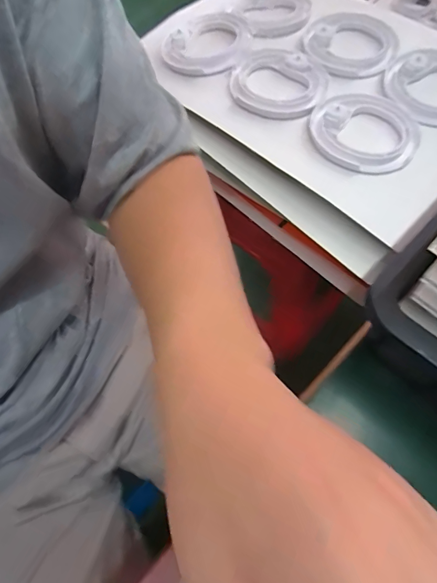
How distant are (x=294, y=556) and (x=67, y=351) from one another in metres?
0.328

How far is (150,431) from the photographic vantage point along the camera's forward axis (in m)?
0.443

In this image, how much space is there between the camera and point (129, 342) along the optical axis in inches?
18.16

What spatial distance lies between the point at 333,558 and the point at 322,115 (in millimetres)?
488

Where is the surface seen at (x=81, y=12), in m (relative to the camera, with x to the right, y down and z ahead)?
(-0.072, -0.146, 0.202)

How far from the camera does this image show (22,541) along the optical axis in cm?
36.8

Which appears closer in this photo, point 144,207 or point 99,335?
point 144,207

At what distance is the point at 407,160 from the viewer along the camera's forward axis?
456mm

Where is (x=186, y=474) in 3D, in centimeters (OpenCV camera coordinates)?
(-1.2, 6.9, 14.7)

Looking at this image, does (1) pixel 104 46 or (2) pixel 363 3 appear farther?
(2) pixel 363 3

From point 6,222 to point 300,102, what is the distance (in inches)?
15.77

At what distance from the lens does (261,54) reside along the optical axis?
55.9 cm

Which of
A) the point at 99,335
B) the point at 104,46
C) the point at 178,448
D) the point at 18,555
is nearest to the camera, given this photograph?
the point at 178,448

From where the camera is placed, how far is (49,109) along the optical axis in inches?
8.84

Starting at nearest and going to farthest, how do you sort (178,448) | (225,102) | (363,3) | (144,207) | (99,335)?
(178,448) < (144,207) < (99,335) < (225,102) < (363,3)

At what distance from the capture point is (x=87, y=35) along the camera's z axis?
20.8cm

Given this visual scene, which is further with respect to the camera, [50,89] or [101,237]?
[101,237]

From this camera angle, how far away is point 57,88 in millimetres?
217

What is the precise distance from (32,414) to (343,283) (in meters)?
0.396

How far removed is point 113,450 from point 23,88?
0.356 metres

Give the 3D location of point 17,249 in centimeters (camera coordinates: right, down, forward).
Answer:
(-14.2, -3.0, 27.5)

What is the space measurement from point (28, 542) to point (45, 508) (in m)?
0.031

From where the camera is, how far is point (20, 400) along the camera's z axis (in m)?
0.361
